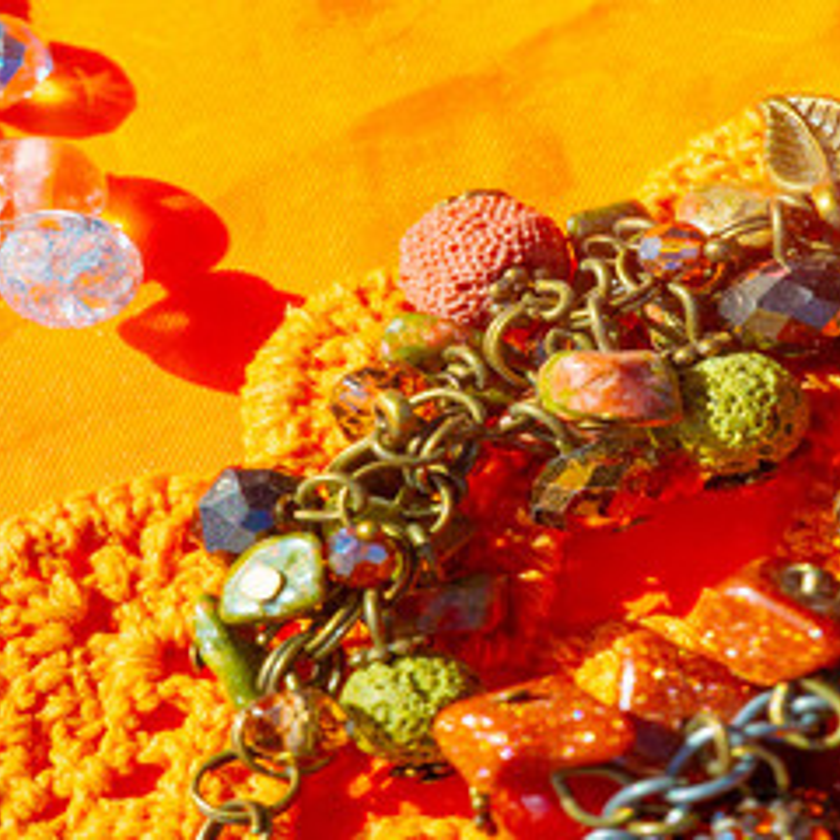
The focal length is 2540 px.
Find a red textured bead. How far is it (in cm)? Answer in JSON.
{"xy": [474, 253], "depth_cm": 18.4}
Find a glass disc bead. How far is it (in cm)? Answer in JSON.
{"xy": [68, 267], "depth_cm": 18.8}
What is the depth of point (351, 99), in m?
0.202
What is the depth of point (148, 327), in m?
0.195
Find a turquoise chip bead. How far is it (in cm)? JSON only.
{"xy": [278, 579], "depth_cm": 17.4}
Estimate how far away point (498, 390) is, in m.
0.183
